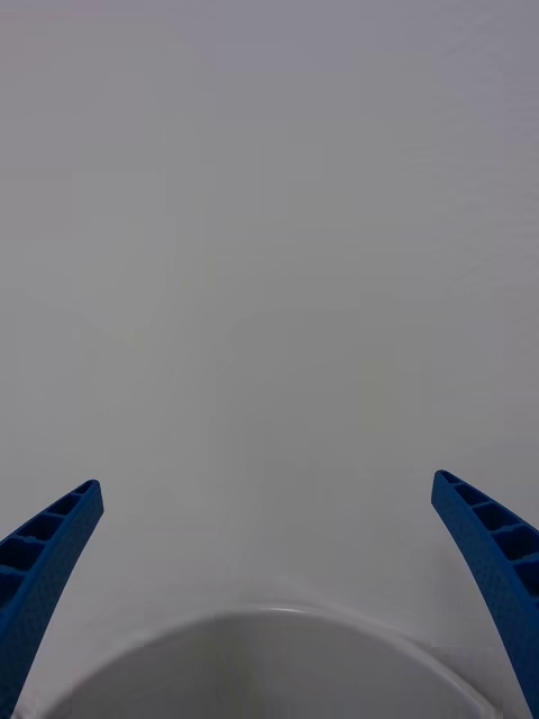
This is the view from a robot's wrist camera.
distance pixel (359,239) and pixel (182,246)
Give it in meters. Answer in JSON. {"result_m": 0.103}
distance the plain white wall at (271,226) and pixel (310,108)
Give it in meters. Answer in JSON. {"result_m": 0.061}
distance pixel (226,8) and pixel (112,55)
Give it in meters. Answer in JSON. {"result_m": 0.080}
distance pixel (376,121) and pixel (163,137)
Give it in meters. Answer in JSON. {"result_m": 0.125}
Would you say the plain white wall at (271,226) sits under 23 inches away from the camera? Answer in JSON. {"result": true}
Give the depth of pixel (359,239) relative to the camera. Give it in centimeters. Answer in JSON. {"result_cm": 21.4}
